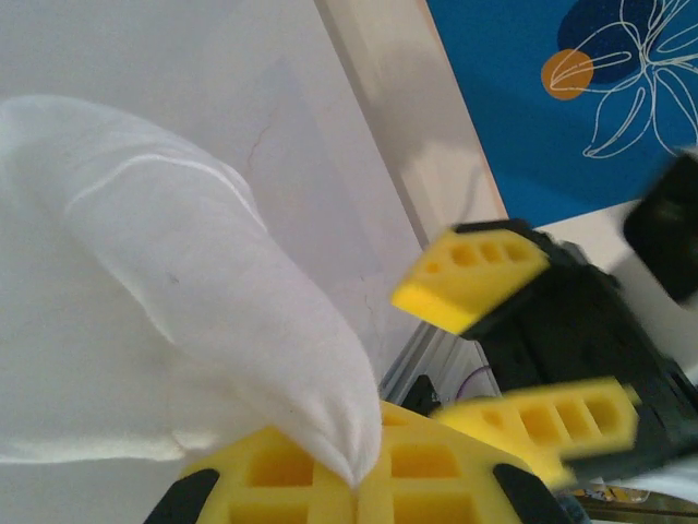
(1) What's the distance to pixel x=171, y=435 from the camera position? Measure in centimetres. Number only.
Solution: 27.8
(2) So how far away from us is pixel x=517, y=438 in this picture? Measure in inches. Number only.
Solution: 5.0
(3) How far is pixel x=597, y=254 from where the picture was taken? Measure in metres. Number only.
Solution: 0.617
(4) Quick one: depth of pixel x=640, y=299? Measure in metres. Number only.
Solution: 0.187
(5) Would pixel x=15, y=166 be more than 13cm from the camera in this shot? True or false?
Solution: true
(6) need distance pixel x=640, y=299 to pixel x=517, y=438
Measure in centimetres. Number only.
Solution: 10.6
